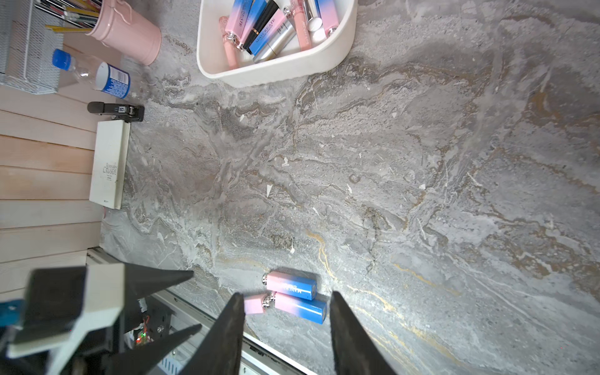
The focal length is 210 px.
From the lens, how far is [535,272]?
194mm

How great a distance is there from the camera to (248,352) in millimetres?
342

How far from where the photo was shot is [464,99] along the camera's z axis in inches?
8.86

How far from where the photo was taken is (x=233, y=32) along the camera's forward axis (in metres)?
0.338

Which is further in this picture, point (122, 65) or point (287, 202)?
point (122, 65)

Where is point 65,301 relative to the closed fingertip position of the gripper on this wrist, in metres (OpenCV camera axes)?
(-0.126, 0.011, 0.023)

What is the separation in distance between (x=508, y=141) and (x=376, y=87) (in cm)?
14.4

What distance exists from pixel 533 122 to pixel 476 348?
0.213 meters

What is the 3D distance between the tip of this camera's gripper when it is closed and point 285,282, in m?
0.211

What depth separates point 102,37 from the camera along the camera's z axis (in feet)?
1.428

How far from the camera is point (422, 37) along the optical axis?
24.6 centimetres

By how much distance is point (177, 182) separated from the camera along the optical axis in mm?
446

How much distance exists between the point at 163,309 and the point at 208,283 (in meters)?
0.136

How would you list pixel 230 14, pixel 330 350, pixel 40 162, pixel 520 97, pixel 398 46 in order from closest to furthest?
pixel 520 97
pixel 398 46
pixel 330 350
pixel 230 14
pixel 40 162

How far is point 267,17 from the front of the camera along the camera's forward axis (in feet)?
1.089

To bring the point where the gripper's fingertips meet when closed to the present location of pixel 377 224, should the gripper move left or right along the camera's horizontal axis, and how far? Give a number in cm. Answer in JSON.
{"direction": "right", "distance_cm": 11.0}

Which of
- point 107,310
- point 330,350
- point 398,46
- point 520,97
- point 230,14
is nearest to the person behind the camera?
point 107,310

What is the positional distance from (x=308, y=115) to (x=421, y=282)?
243mm

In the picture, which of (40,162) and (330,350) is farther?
(40,162)

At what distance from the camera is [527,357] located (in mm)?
194

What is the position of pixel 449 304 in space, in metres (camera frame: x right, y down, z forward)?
(0.172, 0.118, 0.222)

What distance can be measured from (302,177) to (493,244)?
219 millimetres

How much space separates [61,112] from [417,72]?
2.651 ft

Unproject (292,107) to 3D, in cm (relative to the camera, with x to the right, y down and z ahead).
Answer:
(0.7, -11.3, 32.5)

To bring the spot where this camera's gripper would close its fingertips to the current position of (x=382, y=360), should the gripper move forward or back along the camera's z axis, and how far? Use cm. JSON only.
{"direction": "back", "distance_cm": 3.6}

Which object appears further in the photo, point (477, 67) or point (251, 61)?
point (251, 61)

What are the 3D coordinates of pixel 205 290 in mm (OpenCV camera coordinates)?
(-154, 183, 391)
